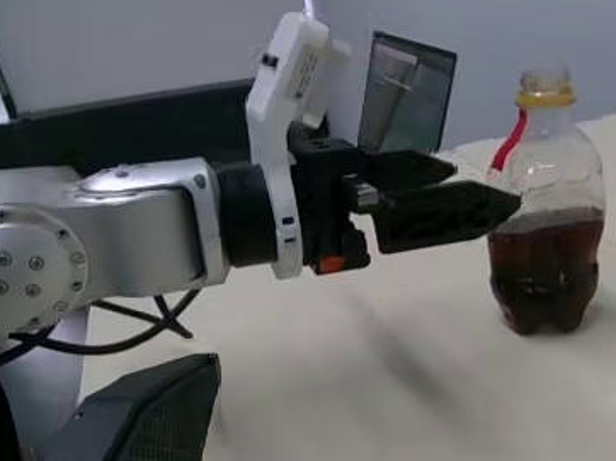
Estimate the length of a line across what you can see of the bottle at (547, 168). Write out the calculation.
Physical span ≈ 13.9 cm
Endpoints: (547, 72), (547, 325)
Apparent span = 325 − 72 = 253 px
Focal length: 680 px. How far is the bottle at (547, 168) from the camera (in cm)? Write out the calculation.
Depth = focal length × physical span / apparent span = 680 × 13.9 / 253 = 37.4 cm
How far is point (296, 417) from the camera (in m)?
0.35
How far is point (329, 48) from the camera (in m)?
0.29
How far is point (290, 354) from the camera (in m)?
0.41
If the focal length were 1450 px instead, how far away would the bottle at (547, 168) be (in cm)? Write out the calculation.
Depth = focal length × physical span / apparent span = 1450 × 13.9 / 253 = 79.7 cm
